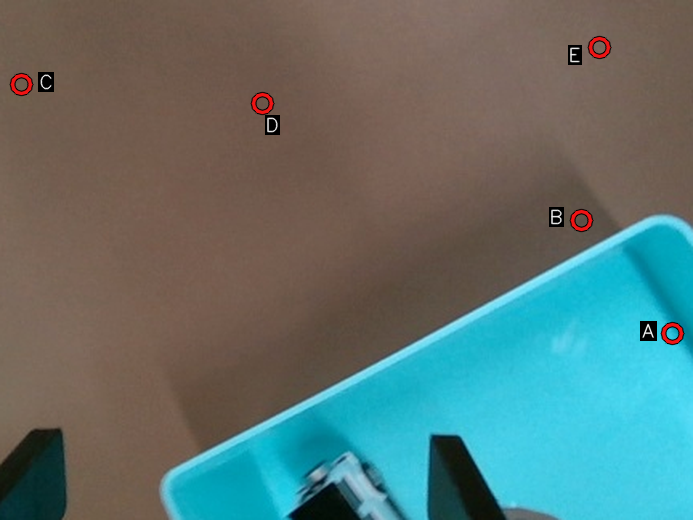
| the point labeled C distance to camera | 52.3 cm. |
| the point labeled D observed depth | 46.2 cm. |
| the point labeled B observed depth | 40.5 cm. |
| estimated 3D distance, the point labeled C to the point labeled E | 46.8 cm. |
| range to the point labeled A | 39.3 cm. |
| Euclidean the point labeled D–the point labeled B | 23.8 cm. |
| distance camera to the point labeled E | 40.1 cm. |
